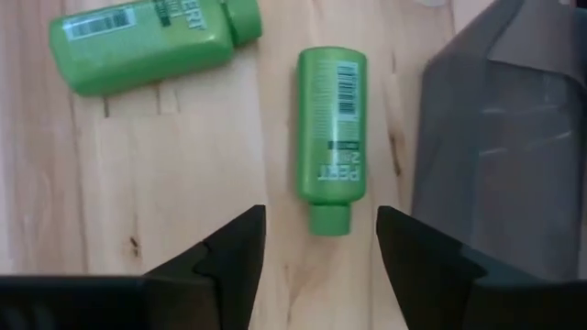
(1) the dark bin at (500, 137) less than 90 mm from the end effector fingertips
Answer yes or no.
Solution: No
